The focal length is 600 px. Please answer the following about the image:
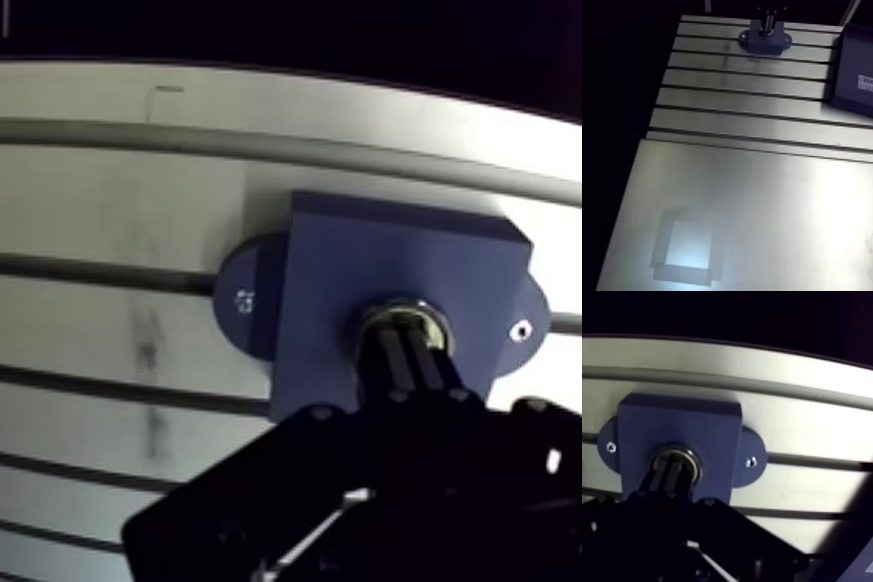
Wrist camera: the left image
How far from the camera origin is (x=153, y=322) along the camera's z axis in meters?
0.212

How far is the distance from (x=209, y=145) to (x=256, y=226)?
0.101 ft

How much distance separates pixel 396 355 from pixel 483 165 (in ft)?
0.253

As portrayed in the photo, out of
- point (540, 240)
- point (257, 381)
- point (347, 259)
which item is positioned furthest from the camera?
point (257, 381)

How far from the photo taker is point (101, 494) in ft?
0.827

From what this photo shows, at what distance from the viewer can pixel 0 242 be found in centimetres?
19.9

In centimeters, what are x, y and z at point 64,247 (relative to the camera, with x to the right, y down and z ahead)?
(-8.0, -1.6, 19.9)

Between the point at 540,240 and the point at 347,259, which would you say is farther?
the point at 540,240

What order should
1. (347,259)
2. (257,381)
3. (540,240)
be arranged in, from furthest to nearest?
(257,381) → (540,240) → (347,259)

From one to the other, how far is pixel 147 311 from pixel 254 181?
6.2cm

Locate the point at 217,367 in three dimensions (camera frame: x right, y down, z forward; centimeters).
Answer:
(-2.7, 2.9, 22.0)

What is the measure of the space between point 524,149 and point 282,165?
80 millimetres

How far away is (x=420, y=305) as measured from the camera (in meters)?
0.178

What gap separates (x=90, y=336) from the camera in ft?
0.706

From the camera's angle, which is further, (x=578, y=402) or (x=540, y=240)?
(x=578, y=402)

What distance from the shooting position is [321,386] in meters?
0.193

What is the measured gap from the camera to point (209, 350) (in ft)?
0.711

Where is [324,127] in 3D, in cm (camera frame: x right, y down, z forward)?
(1.0, -5.1, 18.1)

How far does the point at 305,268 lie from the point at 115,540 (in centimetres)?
18.2

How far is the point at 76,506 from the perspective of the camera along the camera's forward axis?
0.842 feet

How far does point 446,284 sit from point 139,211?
102 mm

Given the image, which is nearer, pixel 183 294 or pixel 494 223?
pixel 494 223

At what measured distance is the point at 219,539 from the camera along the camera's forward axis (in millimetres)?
96
